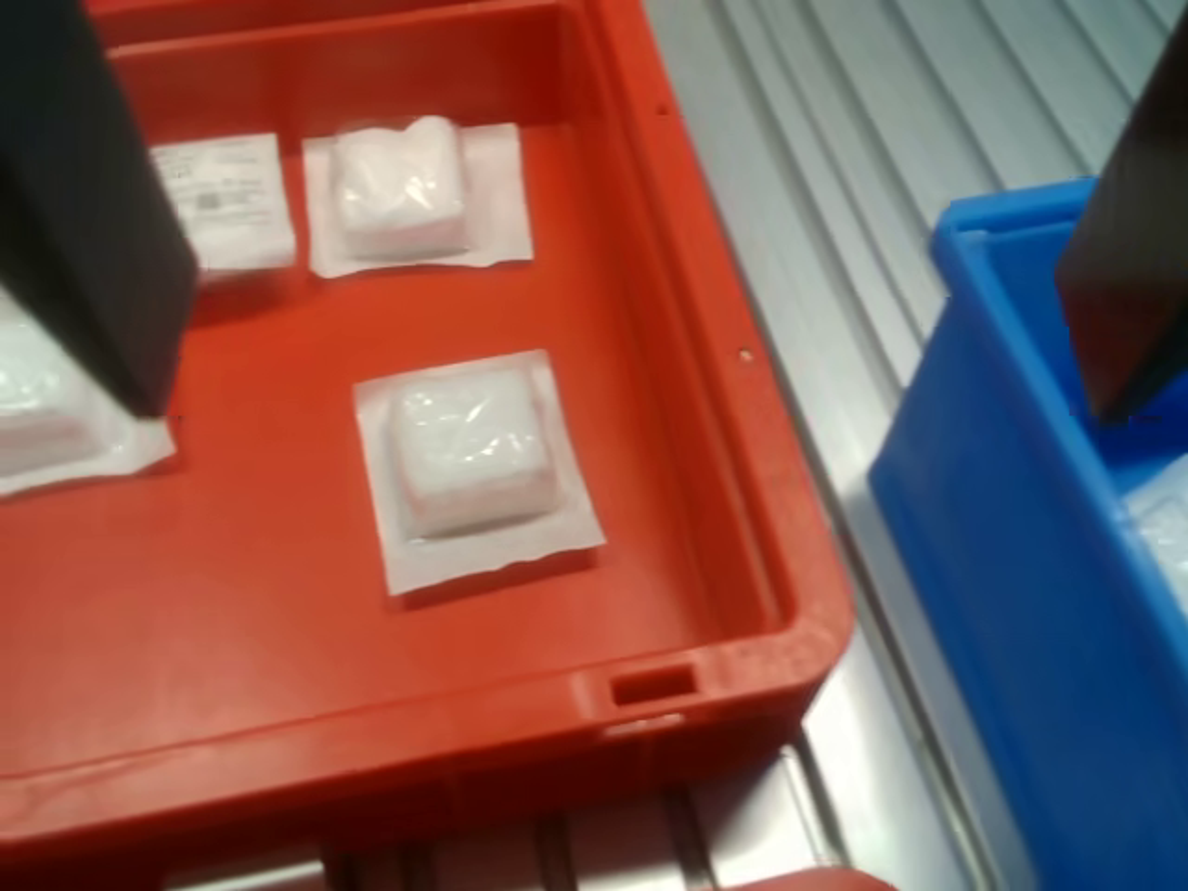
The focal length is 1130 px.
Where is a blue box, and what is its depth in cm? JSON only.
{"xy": [999, 483], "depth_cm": 31.0}
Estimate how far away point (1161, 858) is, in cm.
27.0
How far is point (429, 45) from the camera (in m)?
0.438
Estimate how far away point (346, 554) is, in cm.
37.9
